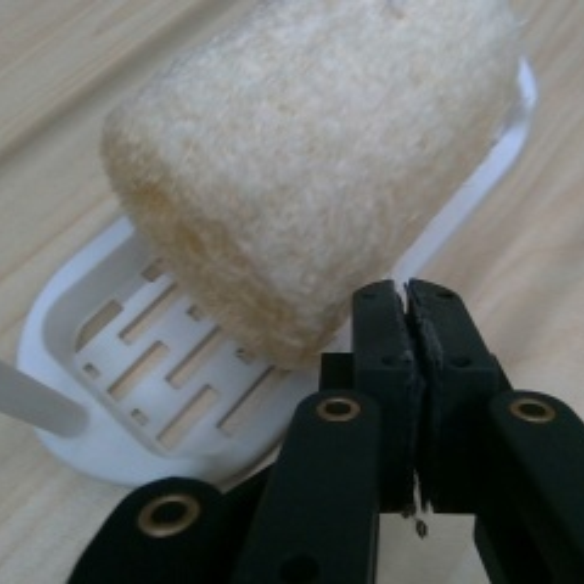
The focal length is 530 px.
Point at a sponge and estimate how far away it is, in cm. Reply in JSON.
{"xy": [293, 149], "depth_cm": 9.7}
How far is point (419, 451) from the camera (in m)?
0.081
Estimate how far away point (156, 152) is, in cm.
9.3
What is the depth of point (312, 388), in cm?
13.2
